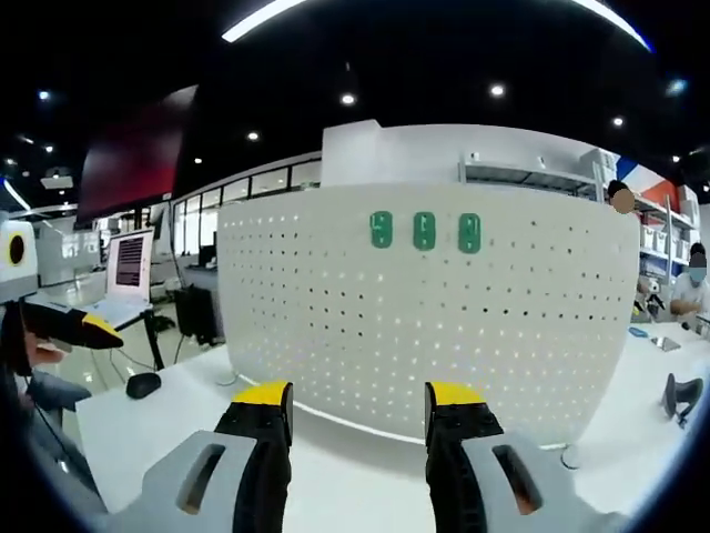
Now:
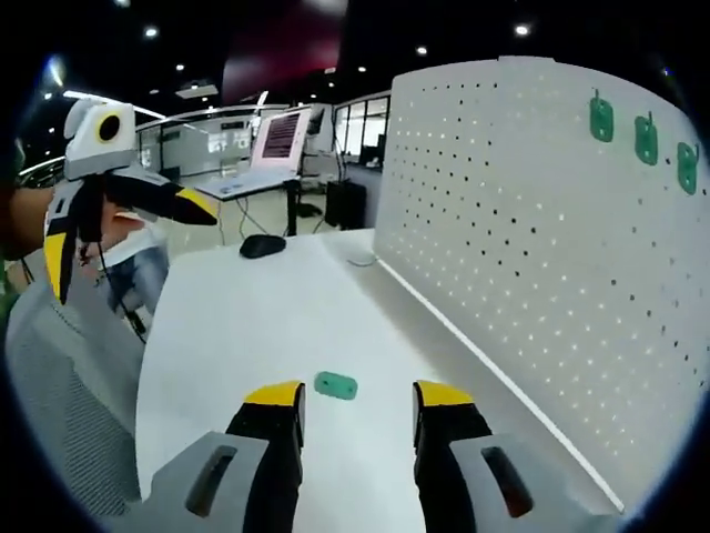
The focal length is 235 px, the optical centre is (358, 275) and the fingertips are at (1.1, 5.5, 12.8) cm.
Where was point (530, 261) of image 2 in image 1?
[364, 338]
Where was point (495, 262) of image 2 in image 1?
[339, 348]
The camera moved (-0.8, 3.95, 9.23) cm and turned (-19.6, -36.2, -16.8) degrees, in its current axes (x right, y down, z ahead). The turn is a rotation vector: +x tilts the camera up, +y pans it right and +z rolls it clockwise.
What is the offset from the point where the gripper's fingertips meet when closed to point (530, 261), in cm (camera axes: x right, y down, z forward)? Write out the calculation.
Match in image 1: (364, 338)
Lens distortion: too large to triangulate
Depth ≈ 19.4 cm
Right of the camera ≈ 17.7 cm
Down from the camera ≈ -1.4 cm
From the fingertips = (right, down, depth) − fingertips = (17.7, -1.4, 19.4) − (1.1, 5.5, 12.8) = (16.6, -6.9, 6.6) cm
Between the fingers? no
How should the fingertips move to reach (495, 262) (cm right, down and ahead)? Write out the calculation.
Match in image 1: (339, 348)
Lens distortion: too large to triangulate
Depth ≈ 23.7 cm
Right of the camera ≈ 15.7 cm
Down from the camera ≈ -1.5 cm
From the fingertips = (right, down, depth) − fingertips = (15.7, -1.5, 23.7) − (1.1, 5.5, 12.8) = (14.6, -7.0, 10.9) cm
Between the fingers? no
